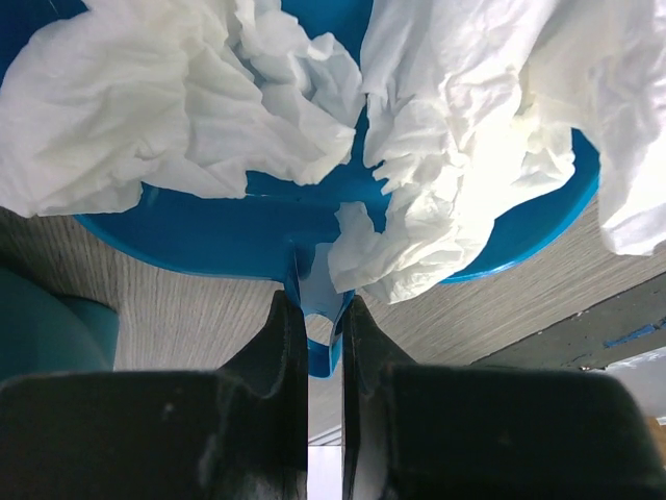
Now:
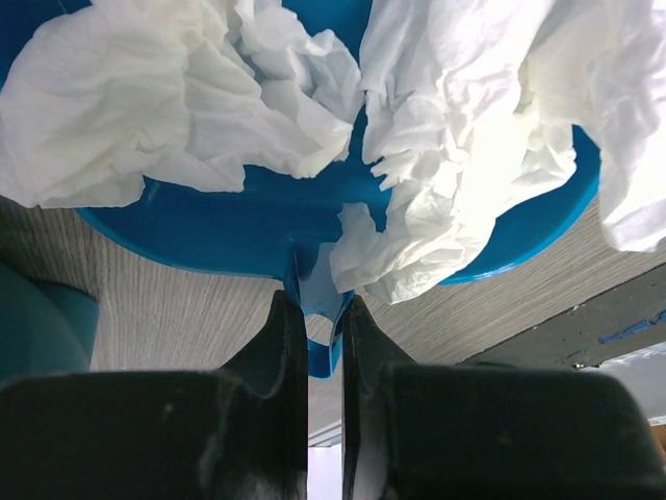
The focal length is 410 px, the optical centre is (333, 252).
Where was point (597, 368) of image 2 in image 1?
[603, 370]
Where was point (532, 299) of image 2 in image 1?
[536, 306]
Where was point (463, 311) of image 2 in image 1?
[469, 318]
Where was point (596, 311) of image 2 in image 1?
[600, 317]
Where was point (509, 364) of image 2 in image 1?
[515, 367]
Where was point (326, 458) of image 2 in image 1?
[335, 458]
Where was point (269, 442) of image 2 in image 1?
on the gripper
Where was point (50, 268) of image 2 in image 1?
[74, 283]
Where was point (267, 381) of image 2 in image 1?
on the gripper
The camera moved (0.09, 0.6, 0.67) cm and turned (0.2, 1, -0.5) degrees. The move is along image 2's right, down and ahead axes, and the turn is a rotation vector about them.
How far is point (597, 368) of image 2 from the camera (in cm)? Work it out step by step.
Same point in image 1: (603, 370)
Lens distortion: small
Without the rotation = (603, 370) rotated by (-0.2, -1, 0.5) degrees = (592, 373)
Shift in x = 592 - 597 = -5 px, too small to triangulate
Depth ≈ 29.9 cm
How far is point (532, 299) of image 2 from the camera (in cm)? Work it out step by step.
Same point in image 1: (536, 306)
Lens distortion: small
Without the rotation = (536, 306) rotated by (-0.2, -1, 0.5) degrees = (527, 309)
Shift in y = 309 - 299 = 10 px
Pixels from centre = 309 - 252 = 57 px
Depth = (focal length * move down - pixels from centre * move ahead) / shift = (410 * 0.6 - 57 * 0.67) / 10 = (246 - 38.19) / 10 = 207.81 / 10 = 20.8 cm
